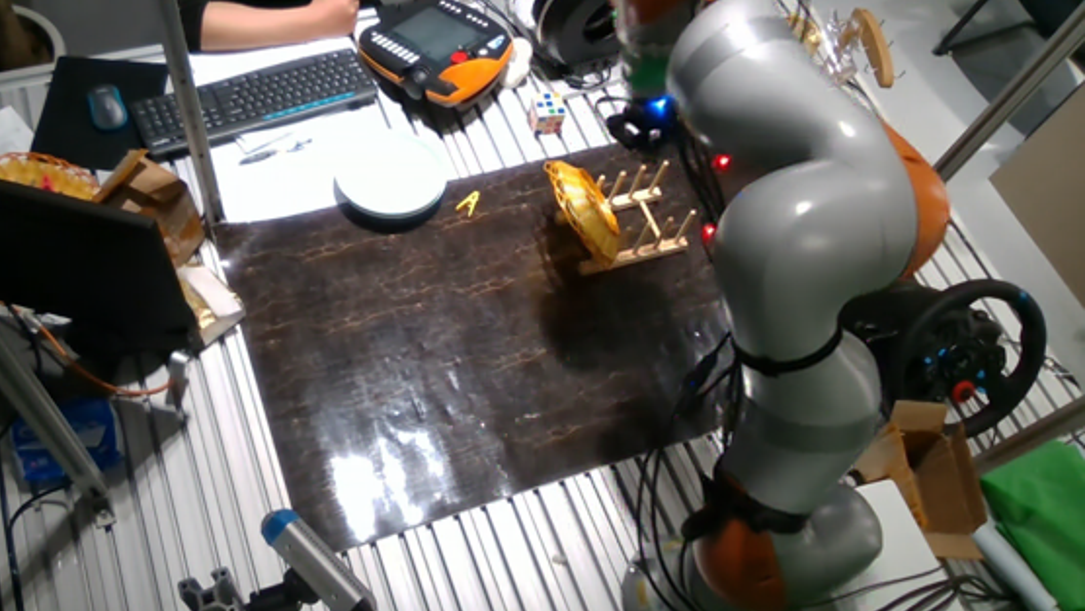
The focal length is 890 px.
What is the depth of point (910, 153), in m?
0.81
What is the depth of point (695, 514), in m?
0.99
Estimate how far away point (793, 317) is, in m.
0.80
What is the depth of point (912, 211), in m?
0.78
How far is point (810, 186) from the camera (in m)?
0.78
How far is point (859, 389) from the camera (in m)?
0.85
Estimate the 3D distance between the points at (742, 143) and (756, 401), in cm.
26.0
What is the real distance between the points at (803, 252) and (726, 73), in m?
0.21
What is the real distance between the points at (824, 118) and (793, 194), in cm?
11.1
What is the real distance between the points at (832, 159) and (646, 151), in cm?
49.6
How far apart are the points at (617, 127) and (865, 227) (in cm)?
53.6
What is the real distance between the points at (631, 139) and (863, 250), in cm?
55.2
